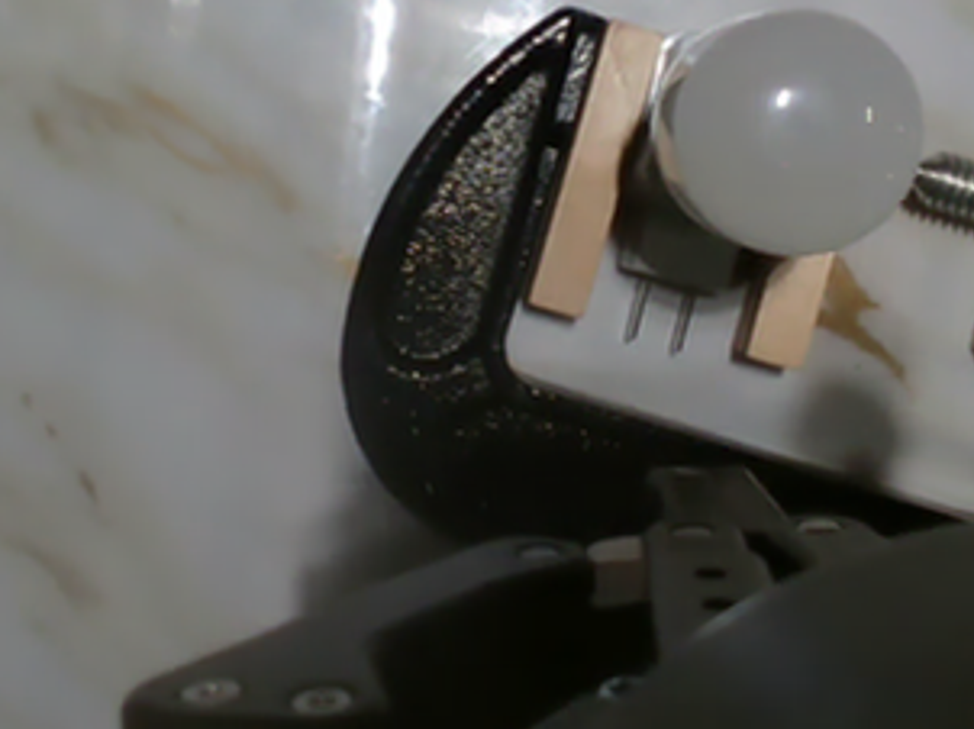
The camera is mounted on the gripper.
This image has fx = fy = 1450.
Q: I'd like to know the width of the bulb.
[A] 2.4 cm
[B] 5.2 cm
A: B
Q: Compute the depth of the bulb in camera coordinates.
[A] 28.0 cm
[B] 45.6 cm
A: A
